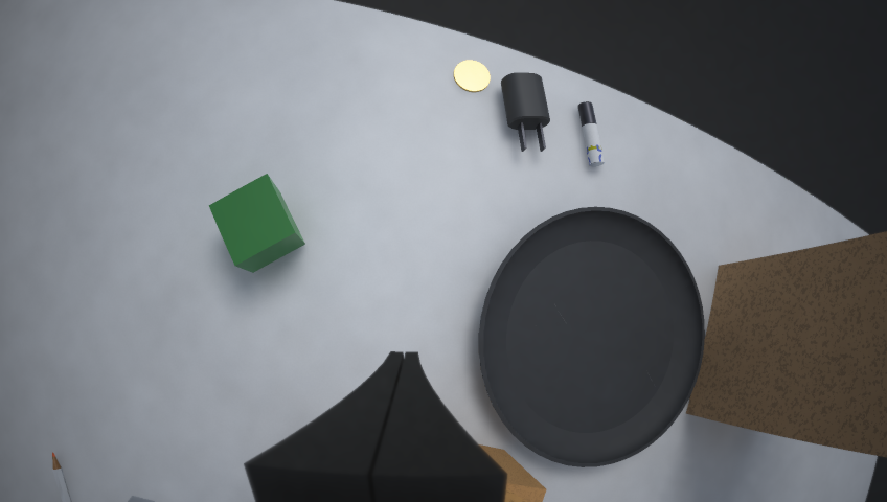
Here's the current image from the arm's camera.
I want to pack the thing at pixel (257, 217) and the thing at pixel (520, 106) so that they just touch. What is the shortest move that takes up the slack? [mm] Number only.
141
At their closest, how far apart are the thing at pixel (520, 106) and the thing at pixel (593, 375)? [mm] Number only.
41
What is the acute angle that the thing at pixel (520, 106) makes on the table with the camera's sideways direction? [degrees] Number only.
84
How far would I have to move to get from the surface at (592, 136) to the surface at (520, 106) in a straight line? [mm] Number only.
55
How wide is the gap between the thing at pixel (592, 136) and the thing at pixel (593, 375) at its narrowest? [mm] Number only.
32
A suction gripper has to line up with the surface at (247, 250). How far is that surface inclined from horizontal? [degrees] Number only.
1
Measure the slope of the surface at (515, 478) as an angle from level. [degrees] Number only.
90
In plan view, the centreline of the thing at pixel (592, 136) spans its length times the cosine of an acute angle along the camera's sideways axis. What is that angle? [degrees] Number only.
85
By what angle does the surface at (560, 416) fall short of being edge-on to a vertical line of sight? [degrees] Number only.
90
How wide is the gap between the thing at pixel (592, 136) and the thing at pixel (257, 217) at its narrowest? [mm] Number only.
185
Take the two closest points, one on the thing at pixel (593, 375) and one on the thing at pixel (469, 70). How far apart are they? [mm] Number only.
95
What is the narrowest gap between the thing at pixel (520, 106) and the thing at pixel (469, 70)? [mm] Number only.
8
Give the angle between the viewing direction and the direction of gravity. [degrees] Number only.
12
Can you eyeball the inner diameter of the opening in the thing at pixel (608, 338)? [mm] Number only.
155
